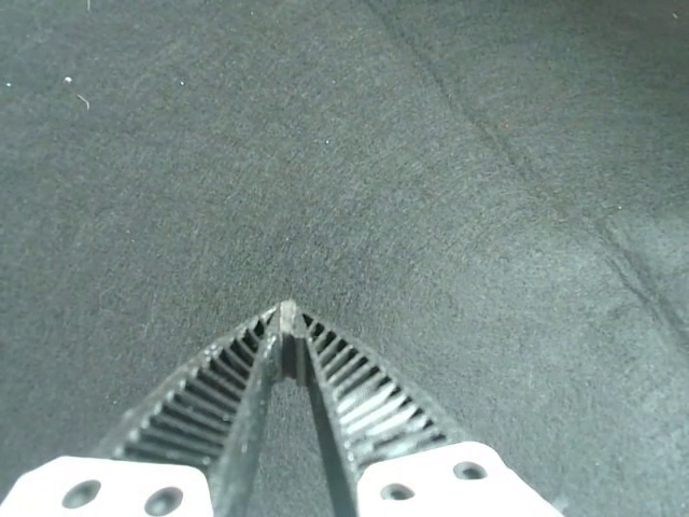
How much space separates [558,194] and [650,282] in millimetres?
49

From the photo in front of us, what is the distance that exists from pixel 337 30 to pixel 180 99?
8.9 cm

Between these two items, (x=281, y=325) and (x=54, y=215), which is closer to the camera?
(x=281, y=325)

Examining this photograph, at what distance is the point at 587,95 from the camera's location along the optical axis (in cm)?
23.2

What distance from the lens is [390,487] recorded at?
76 millimetres

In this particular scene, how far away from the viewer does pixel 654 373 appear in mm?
179

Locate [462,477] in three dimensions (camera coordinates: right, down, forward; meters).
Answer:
(0.020, 0.036, 0.078)

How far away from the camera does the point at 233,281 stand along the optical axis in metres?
0.19

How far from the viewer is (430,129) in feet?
0.75

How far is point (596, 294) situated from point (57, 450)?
0.662 feet

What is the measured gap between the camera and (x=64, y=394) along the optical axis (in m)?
0.17

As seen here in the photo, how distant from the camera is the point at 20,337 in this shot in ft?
0.59

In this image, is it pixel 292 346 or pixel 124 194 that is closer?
pixel 292 346

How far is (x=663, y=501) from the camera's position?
0.528ft

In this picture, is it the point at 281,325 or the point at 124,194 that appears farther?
the point at 124,194

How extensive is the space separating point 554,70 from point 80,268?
0.23 metres

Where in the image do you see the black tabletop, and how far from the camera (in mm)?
(215, 162), 216 mm

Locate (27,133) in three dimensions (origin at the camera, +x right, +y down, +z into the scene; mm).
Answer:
(-135, -51, 215)
